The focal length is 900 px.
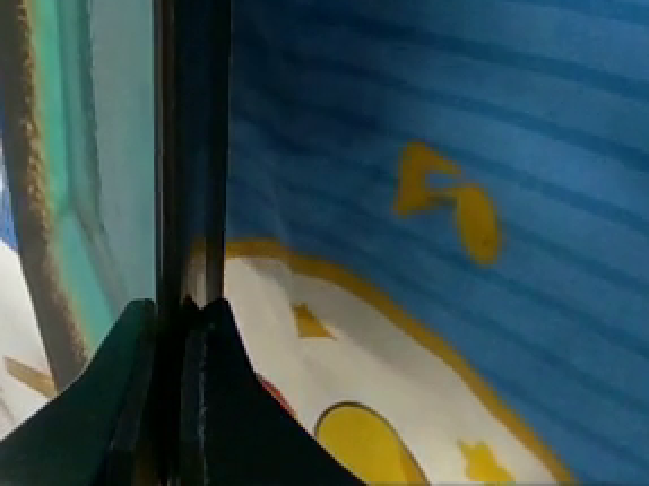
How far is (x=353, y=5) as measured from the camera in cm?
18.5

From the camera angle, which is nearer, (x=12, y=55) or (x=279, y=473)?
(x=279, y=473)

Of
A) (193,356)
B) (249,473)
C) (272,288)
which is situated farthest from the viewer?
(272,288)

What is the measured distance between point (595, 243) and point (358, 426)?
0.111 meters

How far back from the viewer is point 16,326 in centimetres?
59.9

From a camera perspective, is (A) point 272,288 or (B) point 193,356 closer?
(B) point 193,356

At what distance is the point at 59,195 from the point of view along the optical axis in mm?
268

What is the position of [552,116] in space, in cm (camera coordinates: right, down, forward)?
(3.8, -2.1, 15.5)

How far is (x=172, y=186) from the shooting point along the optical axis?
122mm

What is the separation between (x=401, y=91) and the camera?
0.184 m

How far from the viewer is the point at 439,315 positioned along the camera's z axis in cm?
20.2

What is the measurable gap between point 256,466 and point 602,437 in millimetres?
112

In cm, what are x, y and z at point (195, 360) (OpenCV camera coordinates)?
(-1.6, 1.5, 11.1)

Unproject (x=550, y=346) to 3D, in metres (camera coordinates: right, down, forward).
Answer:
(0.042, 0.020, 0.177)

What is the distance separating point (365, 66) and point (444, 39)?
0.083ft

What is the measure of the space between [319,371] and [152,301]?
0.428 ft

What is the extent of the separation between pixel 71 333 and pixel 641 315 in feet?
0.599

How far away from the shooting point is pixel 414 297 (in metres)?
0.207

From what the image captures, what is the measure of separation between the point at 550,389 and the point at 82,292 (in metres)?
0.149

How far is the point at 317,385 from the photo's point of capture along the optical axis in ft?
0.856

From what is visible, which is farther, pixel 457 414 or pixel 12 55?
pixel 12 55

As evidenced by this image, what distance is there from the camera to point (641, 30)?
0.134 metres

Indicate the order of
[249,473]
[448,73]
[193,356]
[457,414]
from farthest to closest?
[457,414], [448,73], [193,356], [249,473]
